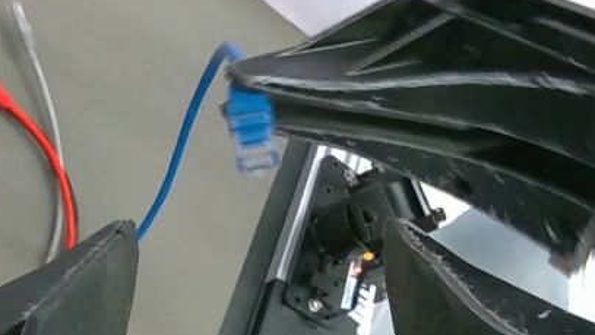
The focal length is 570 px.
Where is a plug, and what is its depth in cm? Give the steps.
Location: (249, 110)
Endpoints: (232, 133), (273, 123)
Span in the image = √((273 − 232)² + (133 − 123)²) = 42 px
Real span ≈ 1.3 cm
Depth = focal length × real span / span in the image = 570 × 1.3 / 42 = 17.6 cm
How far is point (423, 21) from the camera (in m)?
0.203
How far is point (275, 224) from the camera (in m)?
0.621
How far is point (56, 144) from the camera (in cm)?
49.5
